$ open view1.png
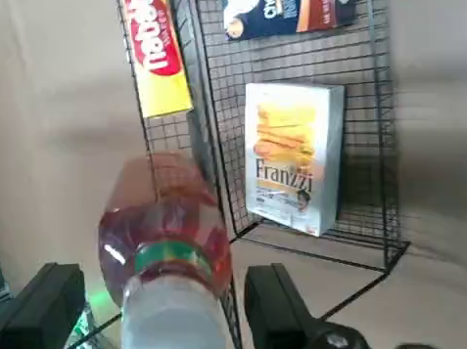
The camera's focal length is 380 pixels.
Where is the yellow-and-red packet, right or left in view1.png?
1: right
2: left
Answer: 2: left
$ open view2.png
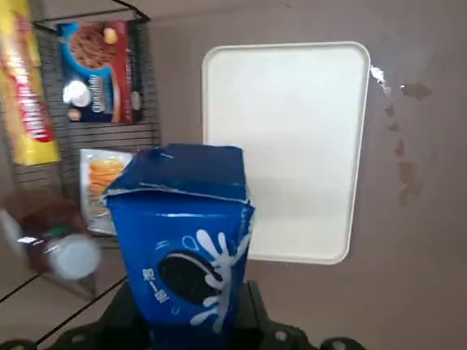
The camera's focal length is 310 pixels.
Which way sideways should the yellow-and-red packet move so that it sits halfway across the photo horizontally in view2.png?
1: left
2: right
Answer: 2: right
